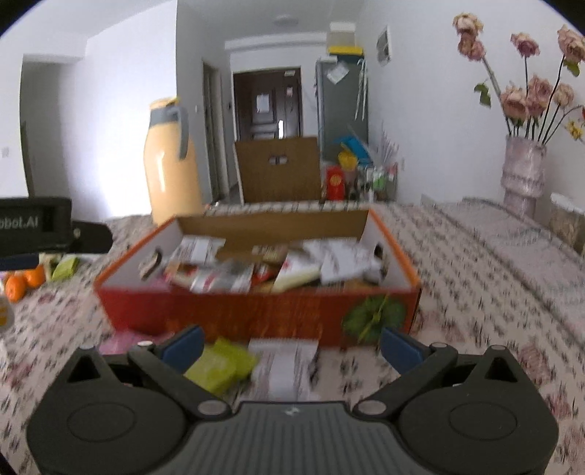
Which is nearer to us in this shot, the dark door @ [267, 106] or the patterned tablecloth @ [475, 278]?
The patterned tablecloth
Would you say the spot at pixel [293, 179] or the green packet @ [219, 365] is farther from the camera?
The spot at pixel [293, 179]
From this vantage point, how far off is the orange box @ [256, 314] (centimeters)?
23 cm
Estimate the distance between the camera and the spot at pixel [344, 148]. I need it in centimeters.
263 cm
